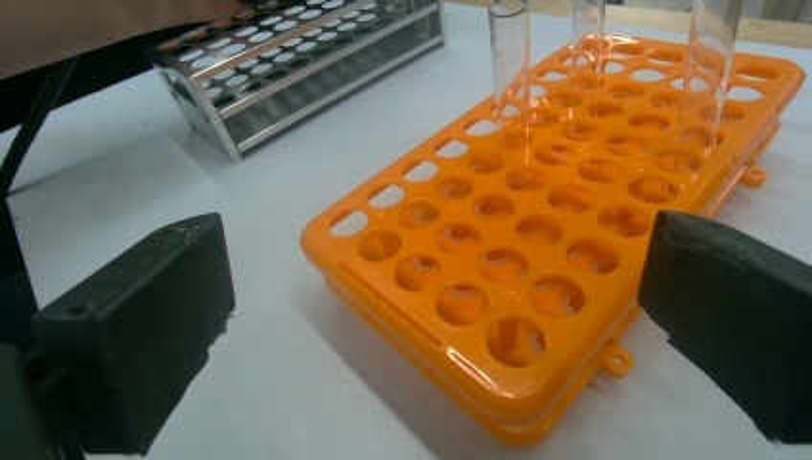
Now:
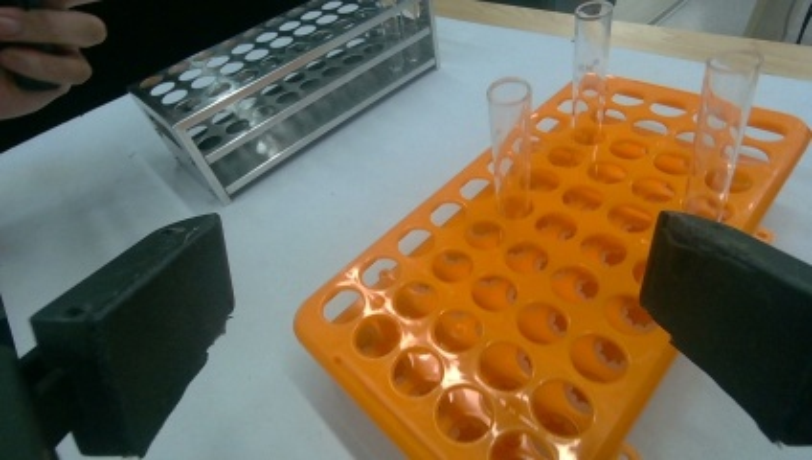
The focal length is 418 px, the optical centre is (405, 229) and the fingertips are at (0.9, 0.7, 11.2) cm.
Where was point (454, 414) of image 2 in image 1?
[453, 308]
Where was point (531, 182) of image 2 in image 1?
[531, 120]
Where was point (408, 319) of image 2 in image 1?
[411, 231]
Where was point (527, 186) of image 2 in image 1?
[528, 123]
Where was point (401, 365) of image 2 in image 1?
[403, 267]
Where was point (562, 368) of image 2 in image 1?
[557, 264]
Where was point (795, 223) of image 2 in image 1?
[791, 169]
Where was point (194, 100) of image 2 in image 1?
[210, 57]
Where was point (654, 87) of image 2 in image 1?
[650, 41]
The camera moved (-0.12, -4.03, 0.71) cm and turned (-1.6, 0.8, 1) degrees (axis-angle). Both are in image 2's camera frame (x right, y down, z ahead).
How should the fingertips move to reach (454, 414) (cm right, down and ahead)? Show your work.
In image 1: (453, 308)
Lens distortion: small
Corrected for the turn = (453, 308) rotated by (1.6, -0.8, -1) degrees = (448, 295)
Shift in y = 295 - 414 = -119 px
Pixels from centre = 295 - 229 = 66 px
Depth = (focal length × move down - pixels from centre × move ahead) / shift = (418 × (-4.03) - 66 × 0.71) / (-119) = (-1684.54 - 46.86) / (-119) = -1731.4 / (-119) = 14.5 cm
Right of the camera = (x - centre x) × depth / focal length = (454 - 405) × 14.5 / 418 = 1.7 cm
Down from the camera = (y - centre y) × depth / focal length = (414 - 229) × 14.5 / 418 = 6.4 cm
Offset = (right, down, depth) - fingertips = (1.7, 6.4, 14.5) - (0.9, 0.7, 11.2) = (0.8, 5.7, 3.3) cm
Between the fingers? no
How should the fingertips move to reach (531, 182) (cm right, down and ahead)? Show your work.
In image 1: (531, 120)
Lens distortion: small
Corrected for the turn = (531, 120) rotated by (1.6, -0.8, -1) degrees = (524, 106)
Shift in y = 106 - 182 = -76 px
Pixels from centre = 106 - 229 = -123 px
Depth = (focal length × move down - pixels from centre × move ahead) / shift = (418 × (-4.03) - (-123) × 0.71) / (-76) = (-1684.54 - (-87.33)) / (-76) = -1597.21 / (-76) = 21.0 cm
Right of the camera = (x - centre x) × depth / focal length = (531 - 405) × 21.0 / 418 = 6.3 cm
Down from the camera = (y - centre y) × depth / focal length = (182 - 229) × 21.0 / 418 = -2.4 cm
Offset = (right, down, depth) - fingertips = (6.3, -2.4, 21.0) - (0.9, 0.7, 11.2) = (5.4, -3.1, 9.8) cm
Between the fingers? no
